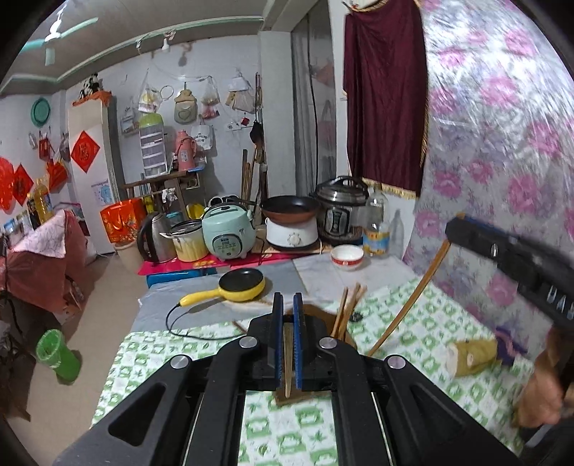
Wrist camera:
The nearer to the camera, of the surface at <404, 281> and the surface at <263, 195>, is the surface at <404, 281>.
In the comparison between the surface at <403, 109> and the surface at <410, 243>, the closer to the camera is the surface at <403, 109>.
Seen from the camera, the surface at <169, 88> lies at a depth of 159 cm.
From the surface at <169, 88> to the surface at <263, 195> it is 159 cm.
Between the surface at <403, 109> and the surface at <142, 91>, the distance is 239 cm.
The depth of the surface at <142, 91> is 150 cm.
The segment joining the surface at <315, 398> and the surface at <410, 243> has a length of 66 cm.
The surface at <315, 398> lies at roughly 34 cm from the camera.
